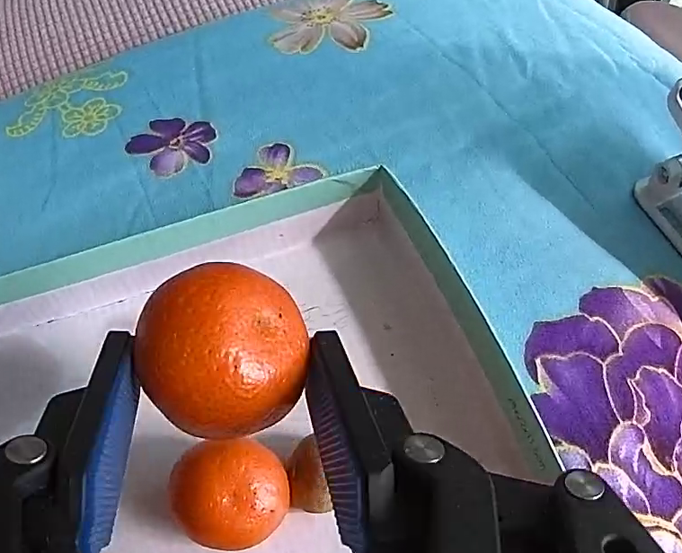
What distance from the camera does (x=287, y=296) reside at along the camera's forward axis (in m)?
0.121

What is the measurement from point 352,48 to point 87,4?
0.224m

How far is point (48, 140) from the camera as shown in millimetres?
269

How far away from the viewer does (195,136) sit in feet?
0.873

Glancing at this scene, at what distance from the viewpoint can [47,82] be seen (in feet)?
0.999

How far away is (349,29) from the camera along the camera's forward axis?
1.033 ft

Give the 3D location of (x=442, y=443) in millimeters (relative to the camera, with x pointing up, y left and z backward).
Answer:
(-27, -17, -87)

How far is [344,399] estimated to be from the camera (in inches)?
3.74

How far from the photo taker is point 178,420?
11.0cm

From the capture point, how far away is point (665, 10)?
66.5 cm

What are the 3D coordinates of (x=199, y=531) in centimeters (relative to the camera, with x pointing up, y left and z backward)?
(-7.3, 3.6, -14.0)

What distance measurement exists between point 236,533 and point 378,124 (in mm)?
198

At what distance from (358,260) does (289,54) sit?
0.152 meters

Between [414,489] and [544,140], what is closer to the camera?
[414,489]

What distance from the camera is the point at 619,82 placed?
0.279 m

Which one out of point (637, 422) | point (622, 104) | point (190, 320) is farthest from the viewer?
point (622, 104)

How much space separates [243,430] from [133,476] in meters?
0.084

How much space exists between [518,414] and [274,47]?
24.8 centimetres

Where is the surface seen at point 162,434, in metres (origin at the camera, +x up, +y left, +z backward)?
(-0.056, 0.060, -0.180)

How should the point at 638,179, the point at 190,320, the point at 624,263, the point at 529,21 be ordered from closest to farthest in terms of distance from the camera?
1. the point at 190,320
2. the point at 624,263
3. the point at 638,179
4. the point at 529,21

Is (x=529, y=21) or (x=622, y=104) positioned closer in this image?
(x=622, y=104)

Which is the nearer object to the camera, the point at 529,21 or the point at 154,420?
the point at 154,420

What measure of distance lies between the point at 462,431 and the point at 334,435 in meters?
0.100
